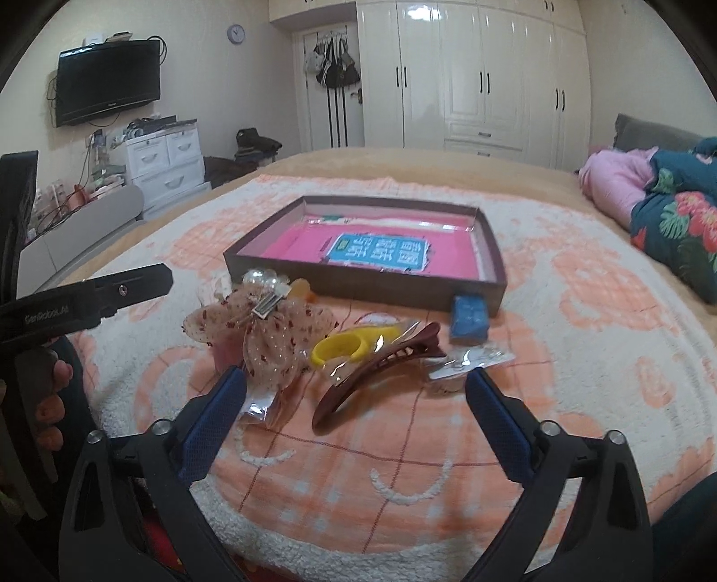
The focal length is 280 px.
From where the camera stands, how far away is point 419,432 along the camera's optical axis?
5.79 inches

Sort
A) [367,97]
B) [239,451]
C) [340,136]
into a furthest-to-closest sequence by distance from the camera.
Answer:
[340,136]
[367,97]
[239,451]

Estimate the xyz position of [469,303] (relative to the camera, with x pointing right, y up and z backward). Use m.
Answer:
(0.097, -0.008, -0.221)

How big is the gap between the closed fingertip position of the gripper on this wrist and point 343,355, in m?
0.049

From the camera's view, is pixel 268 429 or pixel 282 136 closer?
pixel 268 429

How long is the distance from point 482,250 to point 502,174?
78.8 centimetres

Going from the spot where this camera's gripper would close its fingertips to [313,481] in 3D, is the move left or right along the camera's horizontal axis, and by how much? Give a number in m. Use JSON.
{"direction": "left", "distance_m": 0.025}

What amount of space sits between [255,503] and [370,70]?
2.981 meters

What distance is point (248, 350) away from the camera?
0.159 m

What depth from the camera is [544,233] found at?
1.266ft

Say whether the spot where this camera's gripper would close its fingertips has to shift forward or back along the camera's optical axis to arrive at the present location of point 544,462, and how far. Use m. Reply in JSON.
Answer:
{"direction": "back", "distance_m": 0.082}

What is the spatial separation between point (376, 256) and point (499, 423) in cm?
27.7

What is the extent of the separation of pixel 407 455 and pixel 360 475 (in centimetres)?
2.9

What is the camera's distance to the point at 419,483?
0.121m

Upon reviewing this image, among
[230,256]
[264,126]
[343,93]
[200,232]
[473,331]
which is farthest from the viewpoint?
[343,93]

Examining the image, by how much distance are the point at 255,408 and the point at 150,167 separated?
1.588m

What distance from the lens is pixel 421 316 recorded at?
246 mm

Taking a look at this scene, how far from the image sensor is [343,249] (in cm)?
35.4

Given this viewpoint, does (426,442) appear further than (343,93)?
No

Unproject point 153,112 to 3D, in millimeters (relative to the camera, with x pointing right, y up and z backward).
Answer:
(-1354, 1221, -1148)

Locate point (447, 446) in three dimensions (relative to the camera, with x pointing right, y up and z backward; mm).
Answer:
(53, -89, -137)

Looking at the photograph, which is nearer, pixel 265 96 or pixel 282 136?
pixel 265 96

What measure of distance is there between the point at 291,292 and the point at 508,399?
20.5 centimetres

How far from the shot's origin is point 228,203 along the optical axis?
582 millimetres

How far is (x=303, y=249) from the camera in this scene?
366mm

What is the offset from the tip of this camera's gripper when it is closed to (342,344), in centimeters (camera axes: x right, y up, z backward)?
(-1.0, 0.3, -5.1)

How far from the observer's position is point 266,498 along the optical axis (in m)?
0.115
